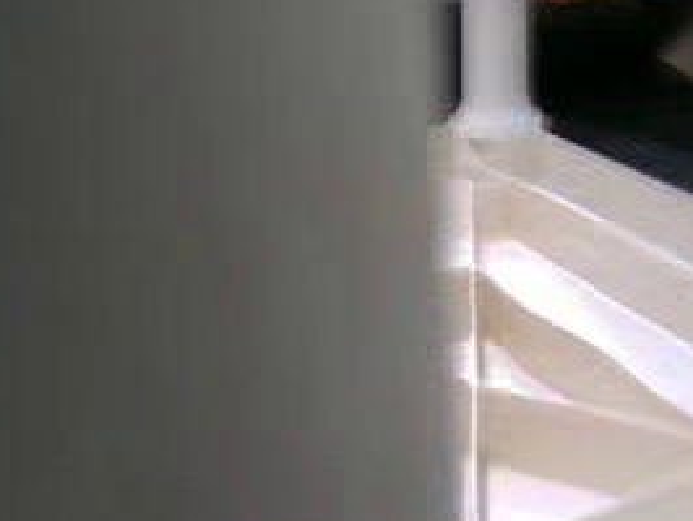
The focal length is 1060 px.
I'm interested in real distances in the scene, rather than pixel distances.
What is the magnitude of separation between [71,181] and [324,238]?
14 mm

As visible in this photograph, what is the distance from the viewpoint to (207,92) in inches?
1.97

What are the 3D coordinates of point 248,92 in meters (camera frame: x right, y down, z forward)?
(-0.005, -0.008, 0.052)

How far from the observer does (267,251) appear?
2.08 inches

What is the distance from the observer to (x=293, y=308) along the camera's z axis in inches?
2.14

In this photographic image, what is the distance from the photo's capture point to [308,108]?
5.5cm

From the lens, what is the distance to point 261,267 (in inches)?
2.07

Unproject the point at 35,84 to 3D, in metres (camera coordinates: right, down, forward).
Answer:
(-0.013, -0.007, 0.046)

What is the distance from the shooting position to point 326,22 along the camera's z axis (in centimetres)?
5.5

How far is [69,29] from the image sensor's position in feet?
0.151

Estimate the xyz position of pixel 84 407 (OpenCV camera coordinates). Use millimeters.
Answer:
(-12, 7, 49)

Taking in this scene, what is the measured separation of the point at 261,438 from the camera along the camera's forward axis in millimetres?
53

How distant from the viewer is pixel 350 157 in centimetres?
5.7
